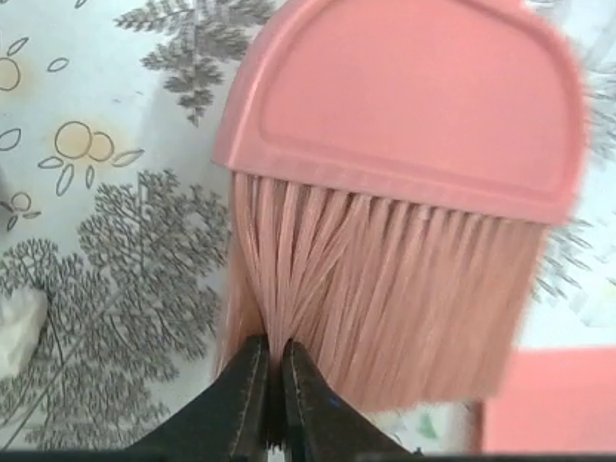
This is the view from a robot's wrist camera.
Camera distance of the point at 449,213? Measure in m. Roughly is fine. Its depth is about 0.16 meters.
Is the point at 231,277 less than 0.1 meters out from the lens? no
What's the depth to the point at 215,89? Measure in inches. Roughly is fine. I'd estimate 7 inches.
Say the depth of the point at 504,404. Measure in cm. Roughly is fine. Depth: 21 centimeters.
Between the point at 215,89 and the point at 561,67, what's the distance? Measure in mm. The distance is about 96 millimeters.
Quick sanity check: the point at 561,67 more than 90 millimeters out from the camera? yes
